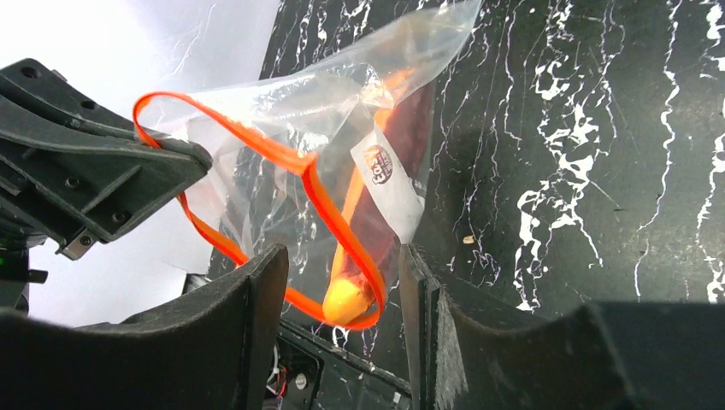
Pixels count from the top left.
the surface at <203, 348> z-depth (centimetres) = 7
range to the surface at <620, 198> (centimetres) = 30
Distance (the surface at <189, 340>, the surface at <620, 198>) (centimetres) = 34
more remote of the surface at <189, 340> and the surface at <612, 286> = surface at <612, 286>
